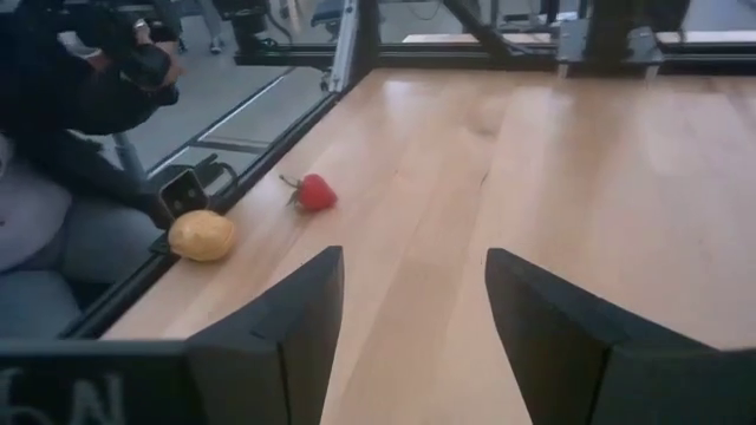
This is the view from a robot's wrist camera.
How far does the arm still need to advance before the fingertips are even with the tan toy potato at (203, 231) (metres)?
0.186 m.
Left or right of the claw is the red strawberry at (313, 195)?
Hmm, left.
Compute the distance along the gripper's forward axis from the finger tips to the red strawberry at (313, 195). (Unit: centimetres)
It's 24.0 cm.
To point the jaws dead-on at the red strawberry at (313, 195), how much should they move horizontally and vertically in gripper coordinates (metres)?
To center the red strawberry at (313, 195) on the tool axis, the gripper moves 0.069 m to the left and 0.055 m down.
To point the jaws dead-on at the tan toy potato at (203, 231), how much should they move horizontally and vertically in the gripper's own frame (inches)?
Move the gripper 5.9 in to the left and 2.7 in down.
